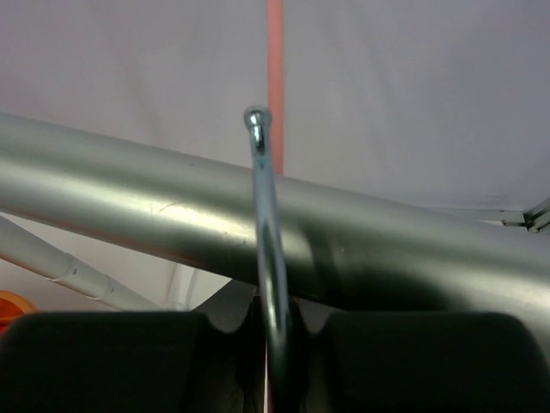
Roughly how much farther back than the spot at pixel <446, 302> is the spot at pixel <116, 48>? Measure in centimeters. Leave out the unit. 24.4
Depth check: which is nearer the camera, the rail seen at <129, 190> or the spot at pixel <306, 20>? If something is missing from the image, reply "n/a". rail seen at <129, 190>
